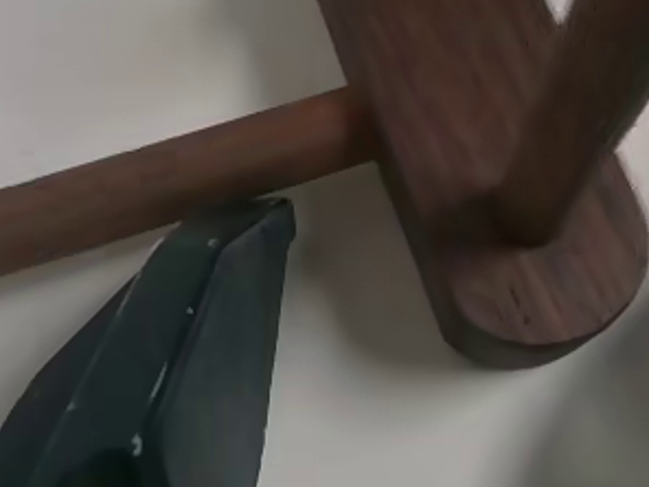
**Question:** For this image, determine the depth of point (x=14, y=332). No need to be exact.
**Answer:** ~10 cm

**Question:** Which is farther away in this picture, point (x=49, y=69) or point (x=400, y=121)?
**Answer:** Point (x=49, y=69)

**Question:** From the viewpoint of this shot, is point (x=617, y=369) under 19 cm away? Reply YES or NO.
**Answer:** YES

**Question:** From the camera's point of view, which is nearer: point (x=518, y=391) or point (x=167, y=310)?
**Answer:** Point (x=167, y=310)

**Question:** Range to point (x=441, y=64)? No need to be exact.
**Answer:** ~10 cm

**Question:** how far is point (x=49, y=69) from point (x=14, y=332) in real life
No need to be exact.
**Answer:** ~3 cm

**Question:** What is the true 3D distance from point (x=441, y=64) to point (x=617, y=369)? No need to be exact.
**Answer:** ~4 cm

